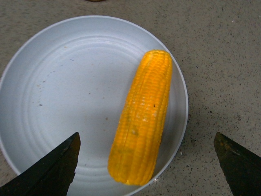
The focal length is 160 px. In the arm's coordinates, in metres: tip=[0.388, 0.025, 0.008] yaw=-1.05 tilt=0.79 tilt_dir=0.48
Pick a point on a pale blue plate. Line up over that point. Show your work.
Pale blue plate: pixel (61, 93)
Going straight down, the gripper lands at: (135, 138)
Offset right in the picture ≈ -0.094 m
Offset up in the picture ≈ 0.056 m
Picture right, in the arm's axes = (cos(yaw), sin(yaw)) = (cos(-1.05), sin(-1.05)) = (0.498, -0.867)
Picture up, in the arm's axes = (-sin(yaw), cos(yaw)) = (0.867, 0.498)
Move = offset right × picture right + offset up × picture up = -0.094 × (0.498, -0.867) + 0.056 × (0.867, 0.498) = (0.002, 0.109) m
Target = tip + move = (0.388, 0.025) + (0.002, 0.109) = (0.390, 0.134) m
Length of the move = √(0.002² + 0.109²) = 0.109 m
Lined up before moving (within 0.02 m)? 0.109 ≥ 0.02, so no
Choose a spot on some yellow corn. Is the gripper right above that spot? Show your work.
Yellow corn: pixel (142, 116)
Going straight down, the gripper lands at: (135, 138)
Offset right in the picture ≈ 0.007 m
Offset up in the picture ≈ 0.022 m
Picture right, in the arm's axes = (cos(yaw), sin(yaw)) = (cos(-1.05), sin(-1.05)) = (0.498, -0.867)
Picture up, in the arm's axes = (-sin(yaw), cos(yaw)) = (0.867, 0.498)
Move = offset right × picture right + offset up × picture up = 0.007 × (0.498, -0.867) + 0.022 × (0.867, 0.498) = (0.023, 0.005) m
Target = tip + move = (0.388, 0.025) + (0.023, 0.005) = (0.411, 0.030) m
Length of the move = √(0.023² + 0.005²) = 0.024 m
Lined up (within 0.02 m)? 0.024 ≥ 0.02, so no
